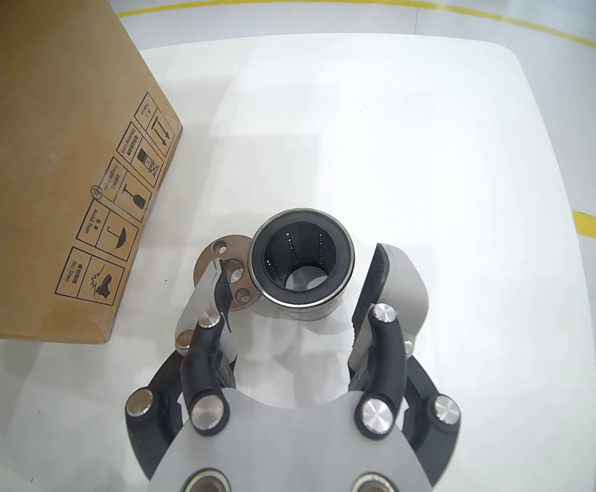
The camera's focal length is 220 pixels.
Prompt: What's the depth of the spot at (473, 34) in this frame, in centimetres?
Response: 121cm

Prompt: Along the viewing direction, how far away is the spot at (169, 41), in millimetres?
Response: 1500mm

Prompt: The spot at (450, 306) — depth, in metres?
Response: 0.66m

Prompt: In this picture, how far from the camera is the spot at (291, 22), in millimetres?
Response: 1428mm

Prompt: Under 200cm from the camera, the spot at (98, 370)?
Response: yep

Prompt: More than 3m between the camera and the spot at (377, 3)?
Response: nope

